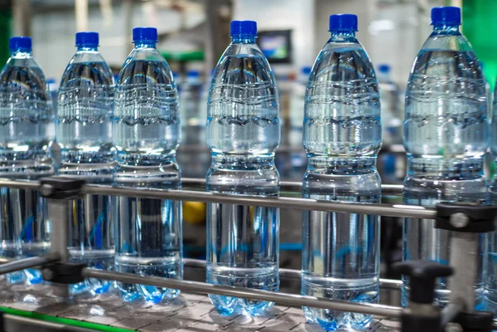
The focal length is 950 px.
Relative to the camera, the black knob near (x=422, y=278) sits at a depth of 83 centimetres.
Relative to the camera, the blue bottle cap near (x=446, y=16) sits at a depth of 96 centimetres.
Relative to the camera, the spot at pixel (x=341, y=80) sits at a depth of 105 centimetres.
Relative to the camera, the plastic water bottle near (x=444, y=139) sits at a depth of 102 centimetres.
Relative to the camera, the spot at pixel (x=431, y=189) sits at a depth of 100 centimetres.
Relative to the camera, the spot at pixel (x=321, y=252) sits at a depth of 103 centimetres.
